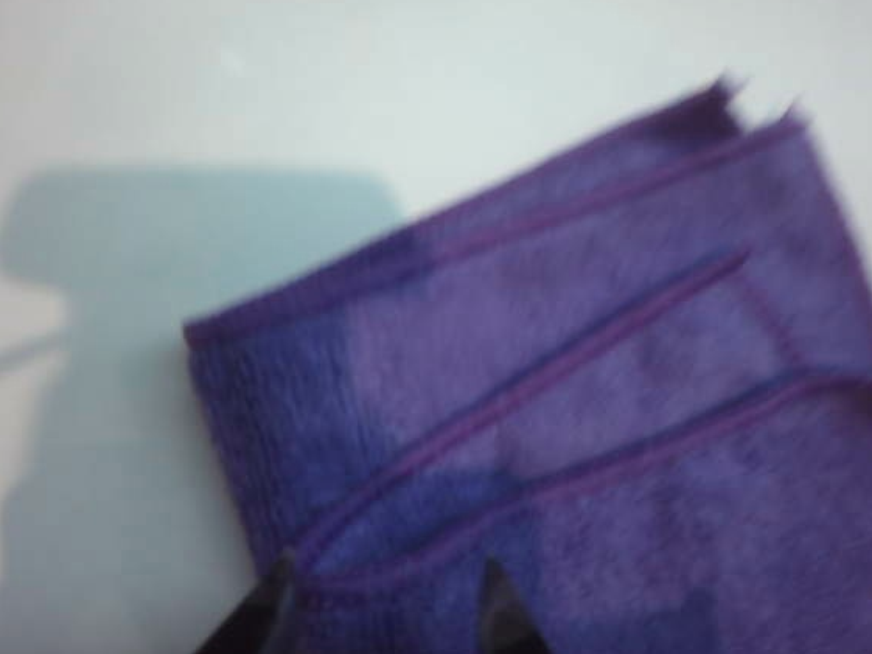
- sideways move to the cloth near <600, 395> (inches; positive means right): +1.6
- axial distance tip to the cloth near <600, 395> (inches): 2.5
